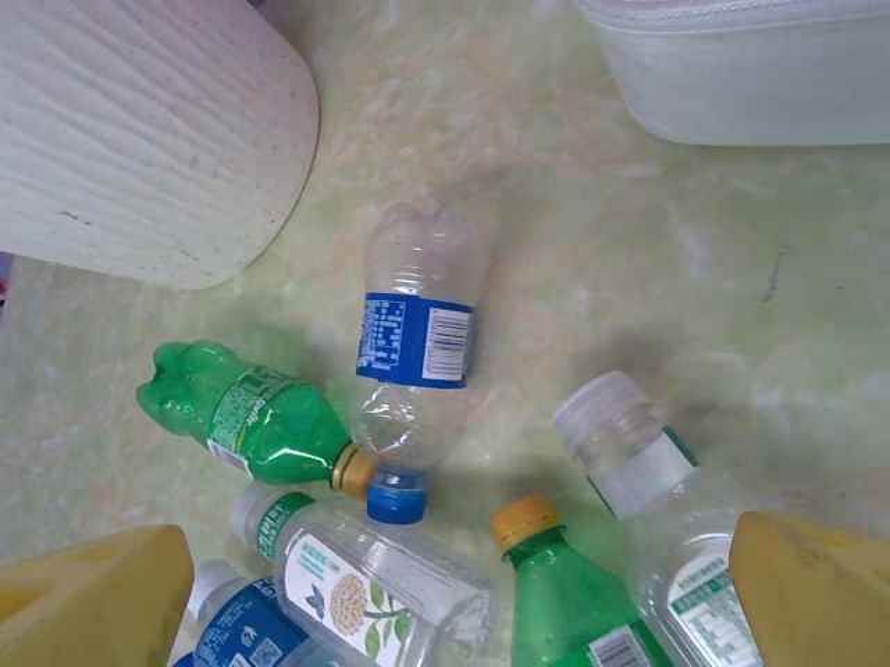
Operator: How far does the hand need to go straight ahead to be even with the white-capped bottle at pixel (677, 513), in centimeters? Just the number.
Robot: 7.7
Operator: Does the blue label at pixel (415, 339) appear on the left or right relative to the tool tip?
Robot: left
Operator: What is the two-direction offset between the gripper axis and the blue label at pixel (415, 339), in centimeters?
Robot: left: 1.8; down: 3.6
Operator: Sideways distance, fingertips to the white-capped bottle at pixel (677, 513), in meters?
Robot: right: 0.079
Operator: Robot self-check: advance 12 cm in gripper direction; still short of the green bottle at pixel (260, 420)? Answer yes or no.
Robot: Yes.
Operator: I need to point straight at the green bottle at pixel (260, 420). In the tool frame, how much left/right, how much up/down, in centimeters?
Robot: left: 10.4; down: 9.3
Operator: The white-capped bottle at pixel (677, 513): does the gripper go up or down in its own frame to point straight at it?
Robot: down
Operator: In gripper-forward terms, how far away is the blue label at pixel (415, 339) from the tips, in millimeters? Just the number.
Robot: 159
